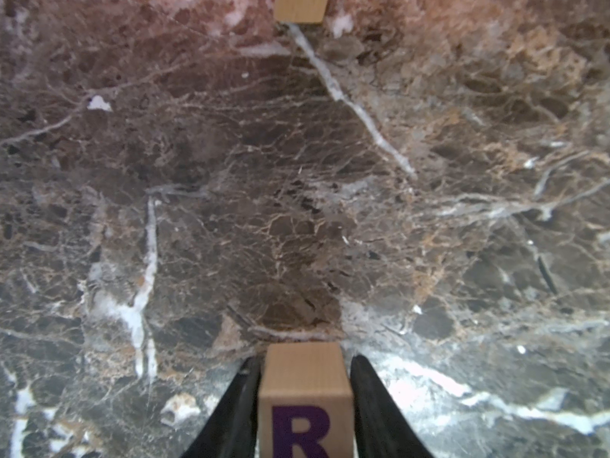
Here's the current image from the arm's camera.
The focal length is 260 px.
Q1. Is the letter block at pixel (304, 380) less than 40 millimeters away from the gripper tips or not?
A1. Yes.

